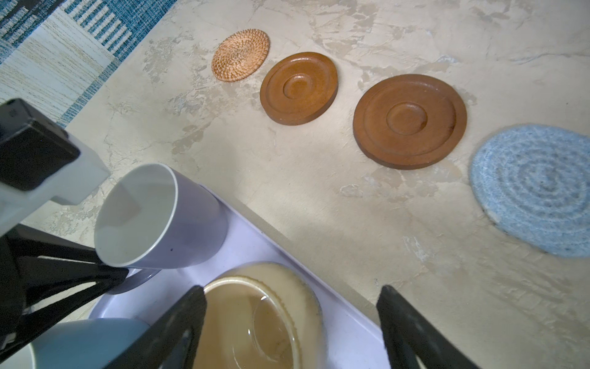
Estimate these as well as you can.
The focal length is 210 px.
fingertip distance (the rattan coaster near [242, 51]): 371 mm
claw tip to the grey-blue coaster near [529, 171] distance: 235 mm
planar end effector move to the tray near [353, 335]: 56 mm right, 106 mm down
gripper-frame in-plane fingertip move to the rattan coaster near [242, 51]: 77 mm left, 112 mm up
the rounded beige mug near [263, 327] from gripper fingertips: 130 mm
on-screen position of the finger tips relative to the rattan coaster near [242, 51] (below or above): below
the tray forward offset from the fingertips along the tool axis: 43 mm
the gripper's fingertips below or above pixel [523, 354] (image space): above
